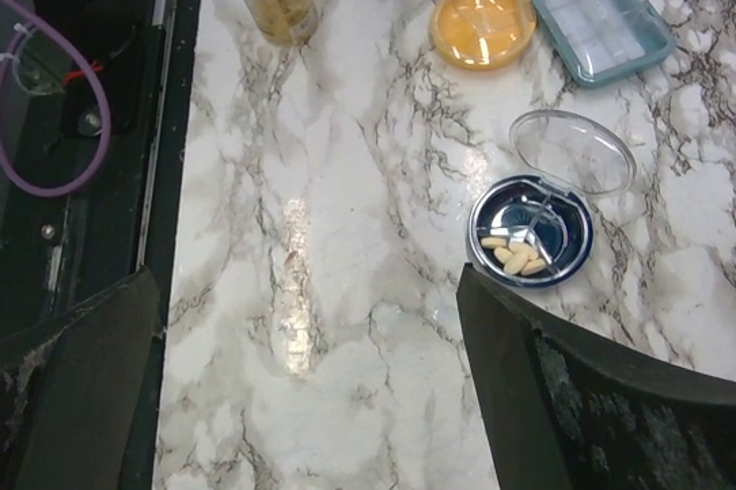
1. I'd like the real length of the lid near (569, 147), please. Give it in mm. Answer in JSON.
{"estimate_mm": 85}
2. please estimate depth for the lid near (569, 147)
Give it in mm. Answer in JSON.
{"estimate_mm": 361}
